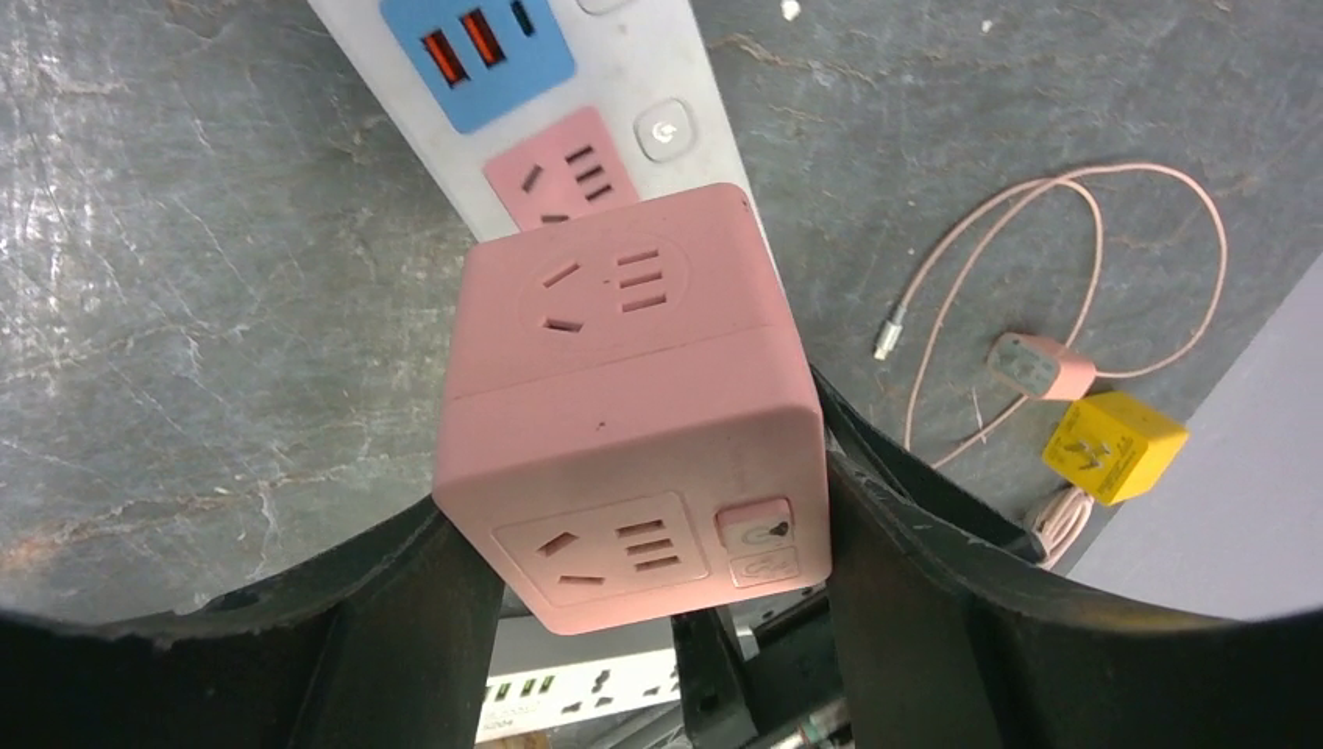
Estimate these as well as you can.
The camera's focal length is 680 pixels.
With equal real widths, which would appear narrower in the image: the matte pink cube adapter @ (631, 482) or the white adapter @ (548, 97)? the white adapter
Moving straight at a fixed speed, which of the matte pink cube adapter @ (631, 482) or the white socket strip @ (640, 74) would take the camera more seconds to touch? the white socket strip
